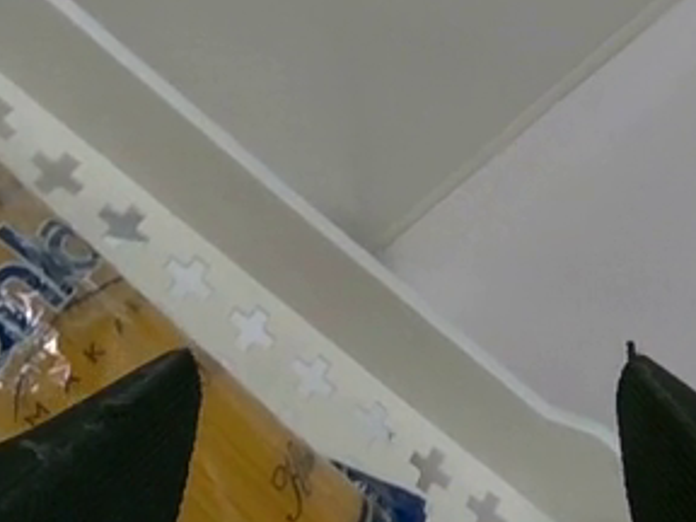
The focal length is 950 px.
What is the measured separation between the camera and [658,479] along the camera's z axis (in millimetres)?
114

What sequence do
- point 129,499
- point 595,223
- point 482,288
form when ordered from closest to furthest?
point 129,499
point 595,223
point 482,288

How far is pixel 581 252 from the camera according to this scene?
0.570 meters

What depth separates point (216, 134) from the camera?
0.280m

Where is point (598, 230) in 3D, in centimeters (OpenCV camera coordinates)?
(15.1, -1.8, 56.0)

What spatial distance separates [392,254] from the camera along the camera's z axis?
74.2 centimetres

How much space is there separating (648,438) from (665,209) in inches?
16.74

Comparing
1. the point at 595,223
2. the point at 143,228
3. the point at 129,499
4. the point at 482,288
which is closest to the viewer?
the point at 129,499

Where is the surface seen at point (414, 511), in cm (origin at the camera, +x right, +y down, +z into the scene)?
(2.0, 7.3, 27.8)

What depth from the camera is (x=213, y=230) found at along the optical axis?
30.0cm

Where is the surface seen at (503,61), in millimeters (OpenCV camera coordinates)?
(93, -119, 560)

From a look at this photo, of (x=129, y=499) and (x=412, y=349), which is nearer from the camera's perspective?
(x=129, y=499)

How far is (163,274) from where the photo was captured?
11.48 inches

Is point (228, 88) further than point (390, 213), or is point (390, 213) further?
point (390, 213)

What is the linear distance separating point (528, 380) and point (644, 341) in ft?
0.325

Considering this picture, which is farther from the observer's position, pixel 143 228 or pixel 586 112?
pixel 586 112

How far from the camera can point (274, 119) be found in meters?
0.597

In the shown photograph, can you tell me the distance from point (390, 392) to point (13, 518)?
229 mm

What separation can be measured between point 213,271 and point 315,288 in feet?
0.104

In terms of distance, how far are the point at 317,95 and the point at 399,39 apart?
6.7 centimetres

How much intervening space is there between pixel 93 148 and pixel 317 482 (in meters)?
0.126

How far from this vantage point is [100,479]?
112 millimetres

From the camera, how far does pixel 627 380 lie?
136 mm
